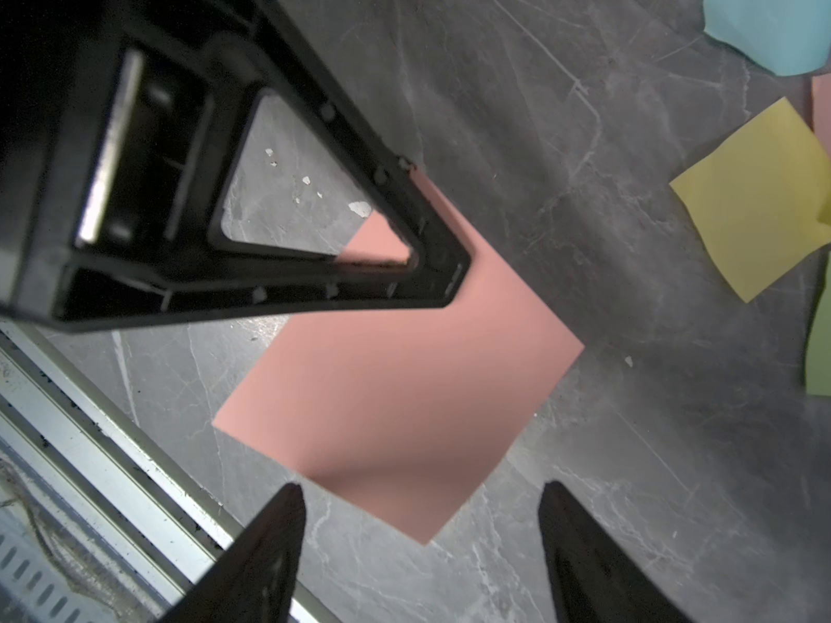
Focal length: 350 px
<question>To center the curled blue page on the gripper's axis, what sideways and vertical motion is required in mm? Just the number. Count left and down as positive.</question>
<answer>(-196, -126)</answer>
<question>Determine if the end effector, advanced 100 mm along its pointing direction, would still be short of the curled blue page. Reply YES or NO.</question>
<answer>YES.</answer>
